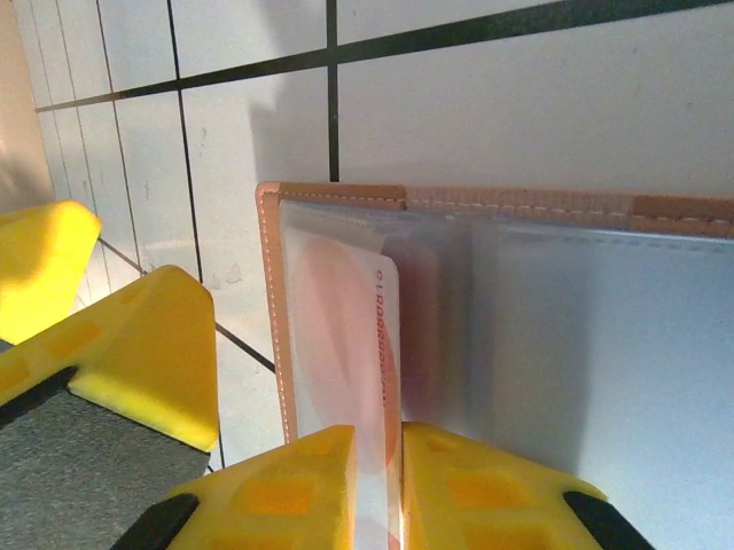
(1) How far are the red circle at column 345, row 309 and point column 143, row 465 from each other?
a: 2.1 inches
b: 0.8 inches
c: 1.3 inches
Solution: a
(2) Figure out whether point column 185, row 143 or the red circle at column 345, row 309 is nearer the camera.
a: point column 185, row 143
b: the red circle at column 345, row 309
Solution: b
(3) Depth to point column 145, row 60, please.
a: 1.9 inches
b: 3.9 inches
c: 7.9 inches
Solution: c
